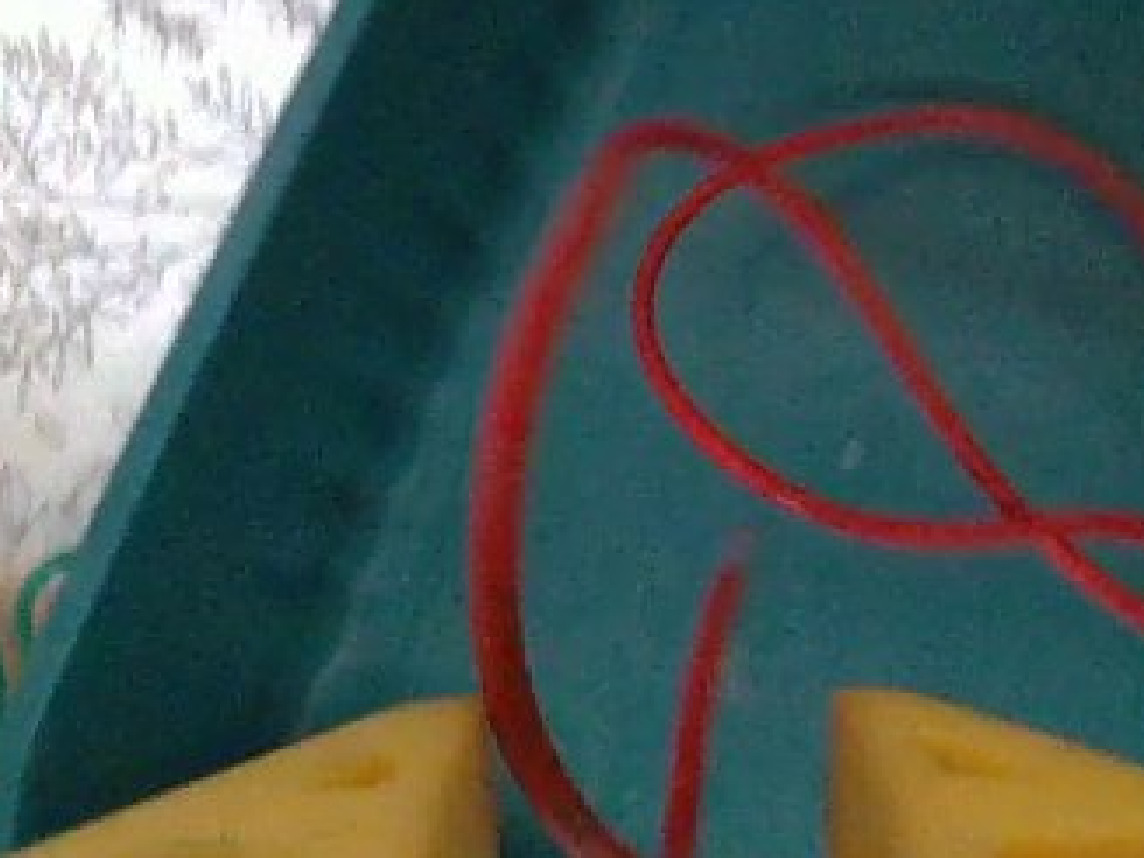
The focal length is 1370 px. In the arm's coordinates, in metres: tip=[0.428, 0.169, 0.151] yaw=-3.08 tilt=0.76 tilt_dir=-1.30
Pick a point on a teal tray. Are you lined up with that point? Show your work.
Teal tray: at (407, 162)
Spot straight below the gripper: (818, 710)
Error right in the picture ≈ -0.054 m
Error up in the picture ≈ 0.080 m
Picture right, in the arm's axes = (cos(yaw), sin(yaw)) = (cos(-3.08), sin(-3.08)) = (-0.998, -0.062)
Picture up, in the arm's axes = (-sin(yaw), cos(yaw)) = (0.062, -0.998)
Move = error right × picture right + error up × picture up = -0.054 × (-0.998, -0.062) + 0.080 × (0.062, -0.998) = (0.059, -0.076) m
Goal = tip + move = (0.428, 0.169) + (0.059, -0.076) = (0.487, 0.093) m
Length of the move = √(0.059² + (-0.076)²) = 0.096 m
Lined up (within 0.02 m)? 0.096 ≥ 0.02, so no
